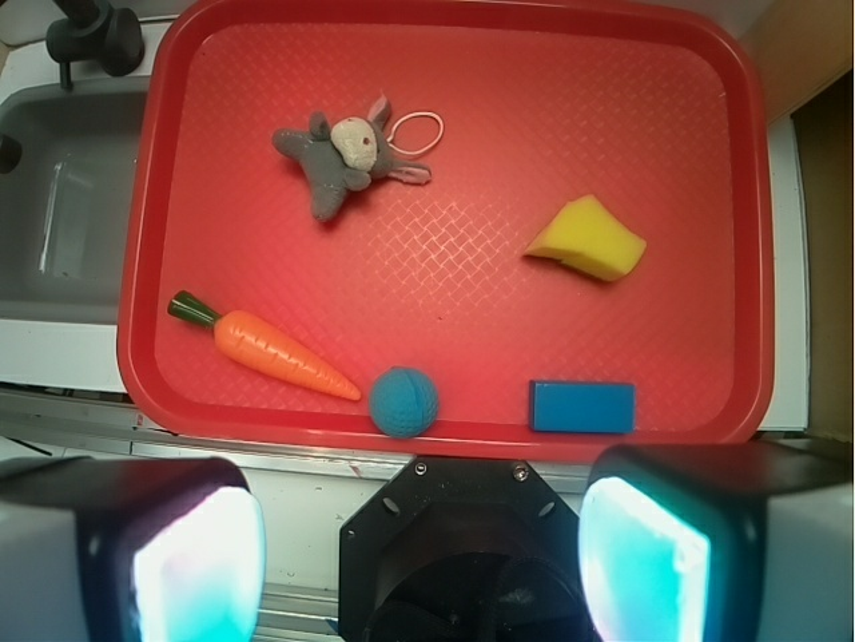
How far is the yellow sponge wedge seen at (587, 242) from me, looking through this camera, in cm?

26.3 centimetres.

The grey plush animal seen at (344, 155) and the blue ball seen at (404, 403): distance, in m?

0.151 metres.

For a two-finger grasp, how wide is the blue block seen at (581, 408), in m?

0.031 metres.

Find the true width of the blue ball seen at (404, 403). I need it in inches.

1.6 inches.

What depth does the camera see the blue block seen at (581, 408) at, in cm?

26.8 centimetres.

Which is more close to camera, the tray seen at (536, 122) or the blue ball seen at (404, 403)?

The blue ball.

